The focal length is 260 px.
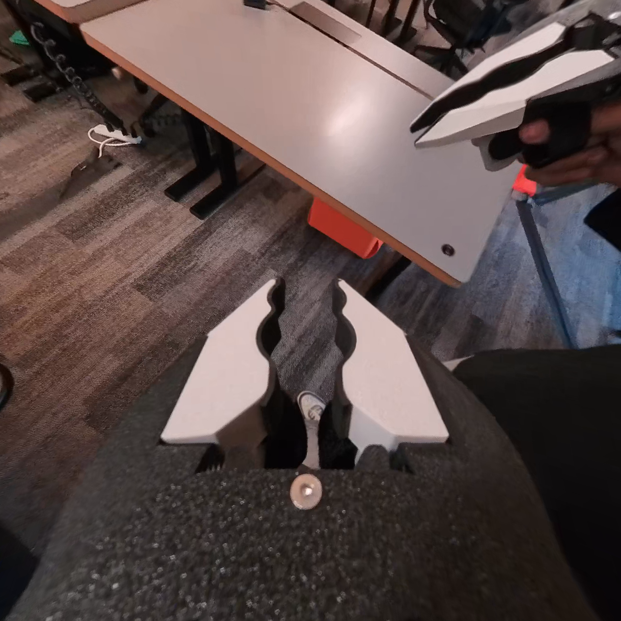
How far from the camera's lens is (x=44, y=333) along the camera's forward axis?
1.11m

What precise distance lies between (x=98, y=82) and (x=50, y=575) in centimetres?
254.8

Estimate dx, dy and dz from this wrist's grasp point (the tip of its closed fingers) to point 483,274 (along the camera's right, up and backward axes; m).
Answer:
(1.085, 0.214, -1.480)

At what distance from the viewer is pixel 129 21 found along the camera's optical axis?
29.14 inches

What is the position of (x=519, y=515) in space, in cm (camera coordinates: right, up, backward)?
(4.0, -3.9, -5.0)

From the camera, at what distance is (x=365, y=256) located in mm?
1481

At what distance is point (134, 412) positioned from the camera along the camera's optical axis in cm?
6.8

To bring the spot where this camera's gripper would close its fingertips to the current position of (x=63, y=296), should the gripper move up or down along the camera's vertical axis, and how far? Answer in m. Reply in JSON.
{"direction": "up", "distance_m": 0.049}

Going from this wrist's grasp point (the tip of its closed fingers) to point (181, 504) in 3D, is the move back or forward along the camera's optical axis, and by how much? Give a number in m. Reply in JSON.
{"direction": "back", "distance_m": 0.105}

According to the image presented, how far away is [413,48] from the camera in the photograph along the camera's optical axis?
7.992ft

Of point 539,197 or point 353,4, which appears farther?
point 353,4

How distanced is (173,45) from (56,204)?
1.09 metres

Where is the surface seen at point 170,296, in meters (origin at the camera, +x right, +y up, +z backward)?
(-0.673, 0.066, -1.251)

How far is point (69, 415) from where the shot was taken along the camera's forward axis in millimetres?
1021

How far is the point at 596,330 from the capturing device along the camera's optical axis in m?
1.63

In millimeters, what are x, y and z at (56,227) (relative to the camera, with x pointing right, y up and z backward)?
(-1242, 406, -1276)

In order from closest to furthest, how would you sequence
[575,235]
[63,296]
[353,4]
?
[63,296] < [575,235] < [353,4]

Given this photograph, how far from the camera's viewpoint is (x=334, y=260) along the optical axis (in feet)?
4.86

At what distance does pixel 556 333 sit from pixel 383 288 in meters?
1.14

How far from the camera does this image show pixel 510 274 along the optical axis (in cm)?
167.1

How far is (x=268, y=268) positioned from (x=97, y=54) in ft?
5.83

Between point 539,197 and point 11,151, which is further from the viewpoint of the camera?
point 539,197

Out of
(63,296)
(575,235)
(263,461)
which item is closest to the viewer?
(263,461)

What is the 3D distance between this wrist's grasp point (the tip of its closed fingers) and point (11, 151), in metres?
2.17

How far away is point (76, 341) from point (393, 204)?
1.35 metres

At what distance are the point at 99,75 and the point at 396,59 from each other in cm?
193.4

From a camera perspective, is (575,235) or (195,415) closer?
(195,415)
